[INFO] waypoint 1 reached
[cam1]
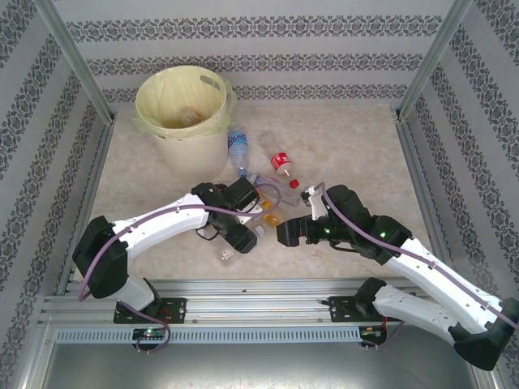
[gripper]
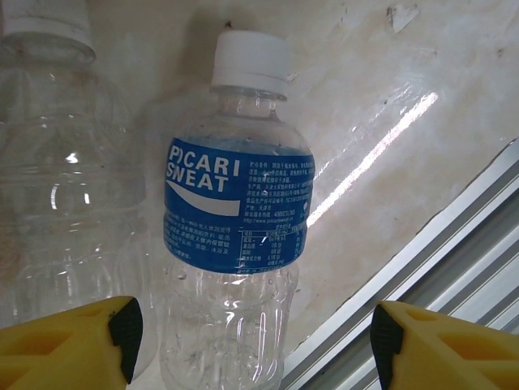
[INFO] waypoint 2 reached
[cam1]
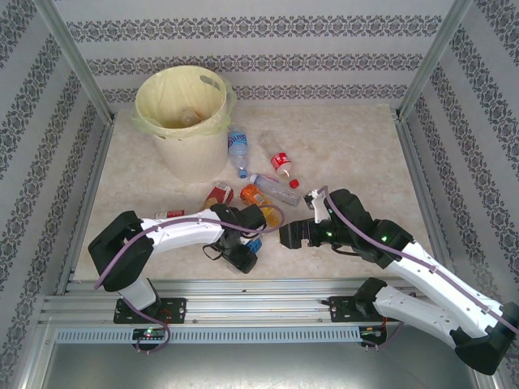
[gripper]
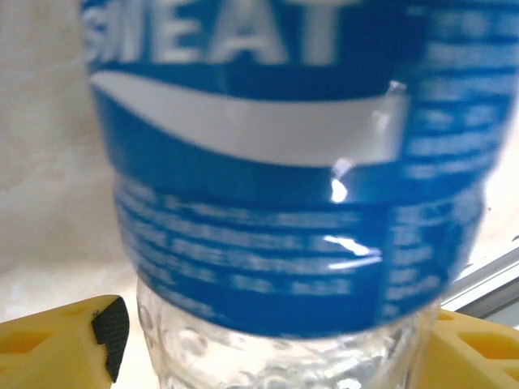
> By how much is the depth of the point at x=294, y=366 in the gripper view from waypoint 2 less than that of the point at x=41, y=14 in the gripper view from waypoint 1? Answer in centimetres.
5 centimeters.
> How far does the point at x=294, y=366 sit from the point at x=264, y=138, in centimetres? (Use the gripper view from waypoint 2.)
5 centimeters.
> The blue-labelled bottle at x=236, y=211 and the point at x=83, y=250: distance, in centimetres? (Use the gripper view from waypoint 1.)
6 centimeters.
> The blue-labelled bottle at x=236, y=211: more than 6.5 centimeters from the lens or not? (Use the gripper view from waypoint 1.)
Yep.
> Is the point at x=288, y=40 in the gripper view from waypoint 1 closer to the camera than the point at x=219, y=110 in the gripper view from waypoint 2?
Nope.
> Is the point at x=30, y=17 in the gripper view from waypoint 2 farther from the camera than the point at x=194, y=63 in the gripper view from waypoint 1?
Nope.
